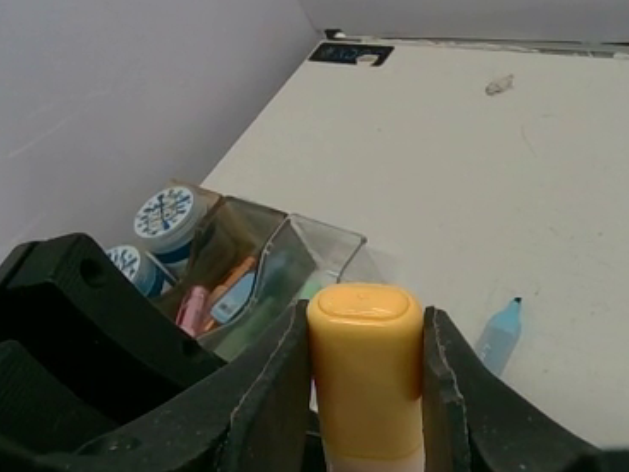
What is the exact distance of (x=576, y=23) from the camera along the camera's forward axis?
63.5cm

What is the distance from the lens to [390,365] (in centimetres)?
13.0

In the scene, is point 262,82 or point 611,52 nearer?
point 611,52

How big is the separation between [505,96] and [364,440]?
1.639 ft

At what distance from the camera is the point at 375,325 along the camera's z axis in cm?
12.7

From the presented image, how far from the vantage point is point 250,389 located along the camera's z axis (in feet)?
0.32

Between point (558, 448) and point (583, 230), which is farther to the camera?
point (583, 230)

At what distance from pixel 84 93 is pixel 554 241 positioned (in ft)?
1.53

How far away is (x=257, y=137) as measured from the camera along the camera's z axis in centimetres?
70.2

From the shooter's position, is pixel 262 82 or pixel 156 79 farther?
pixel 262 82

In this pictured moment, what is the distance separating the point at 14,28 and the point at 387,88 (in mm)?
336

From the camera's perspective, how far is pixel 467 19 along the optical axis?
0.71m

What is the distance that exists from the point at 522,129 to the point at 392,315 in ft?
1.52

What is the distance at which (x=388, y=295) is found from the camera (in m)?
0.13

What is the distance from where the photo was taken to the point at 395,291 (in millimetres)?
134

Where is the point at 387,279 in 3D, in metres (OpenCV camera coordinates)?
(0.057, 0.034, 0.514)

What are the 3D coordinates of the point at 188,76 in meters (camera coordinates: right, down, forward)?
(-0.135, -0.175, 0.758)

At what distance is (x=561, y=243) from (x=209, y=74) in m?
0.47

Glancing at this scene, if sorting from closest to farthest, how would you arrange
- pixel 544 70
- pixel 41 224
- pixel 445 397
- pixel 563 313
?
1. pixel 445 397
2. pixel 563 313
3. pixel 544 70
4. pixel 41 224

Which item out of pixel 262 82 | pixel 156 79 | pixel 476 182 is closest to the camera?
pixel 476 182

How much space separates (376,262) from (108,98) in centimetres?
34.0

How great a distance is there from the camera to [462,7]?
0.70 meters

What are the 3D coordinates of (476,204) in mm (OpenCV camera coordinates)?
(128, -25, 522)
